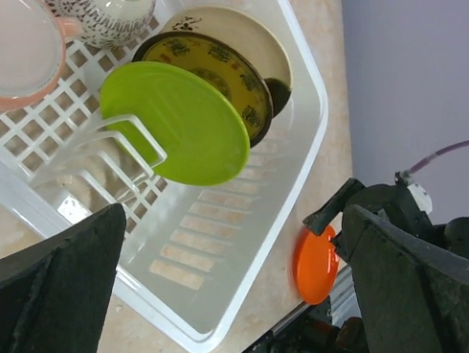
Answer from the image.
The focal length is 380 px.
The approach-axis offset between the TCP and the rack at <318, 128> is 23.0 centimetres.
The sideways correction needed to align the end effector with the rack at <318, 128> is 9.6 centimetres right.
